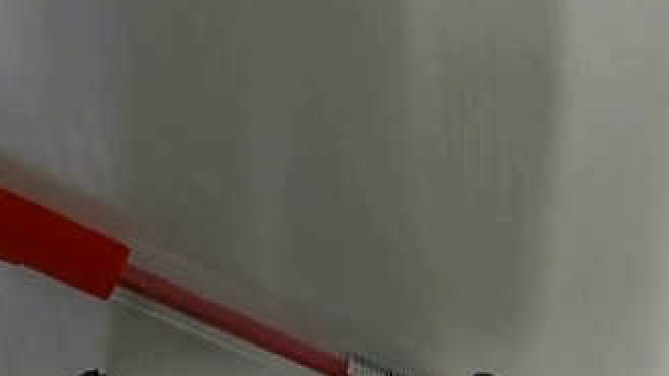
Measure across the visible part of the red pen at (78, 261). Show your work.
Physical size ≈ 1.0 cm
Opposite edges: (69, 283), (92, 229)
Size in pixels = √((92 - 69)² + (283 - 229)²) = 59 px
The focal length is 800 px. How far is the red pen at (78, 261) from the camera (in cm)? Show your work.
Depth = focal length · physical size / size in pixels = 800 · 1.0 / 59 = 13.6 cm
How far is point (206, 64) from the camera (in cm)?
12.9
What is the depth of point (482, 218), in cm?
14.8
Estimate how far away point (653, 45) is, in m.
0.136
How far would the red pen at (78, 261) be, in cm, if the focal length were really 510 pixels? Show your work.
Depth = focal length · physical size / size in pixels = 510 · 1.0 / 59 = 8.6 cm
